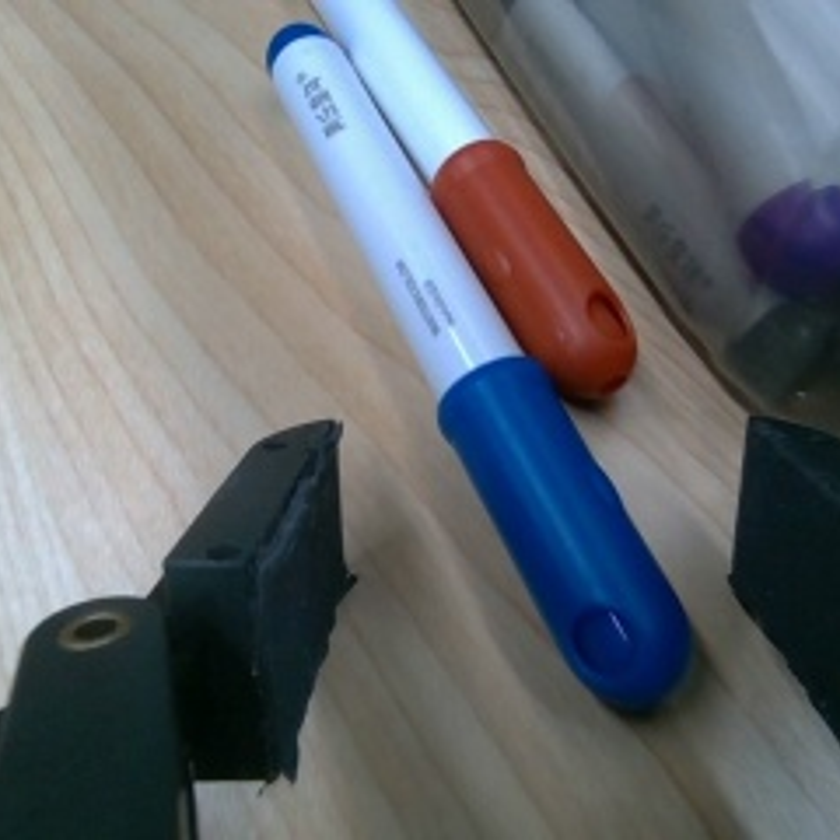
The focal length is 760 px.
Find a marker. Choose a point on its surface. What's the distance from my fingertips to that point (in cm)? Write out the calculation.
Where the fingertips would meet: at (538, 465), depth: about 11.2 cm
Marker: at (554, 295), depth: about 11.3 cm
Ahead = object depth - fingertip depth = 11.3 - 11.2 = 0.1 cm
Right of the fingertips: about 0.3 cm
Down from the fingertips: about -2.5 cm
Total distance = sqrt(ahead^2 + right^2 + down^2) = sqrt(0.1^2 + 0.3^2 + (-2.5)^2) = 2.5 cm
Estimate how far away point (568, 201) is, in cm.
14.3
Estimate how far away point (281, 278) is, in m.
0.133
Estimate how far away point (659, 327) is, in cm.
12.9
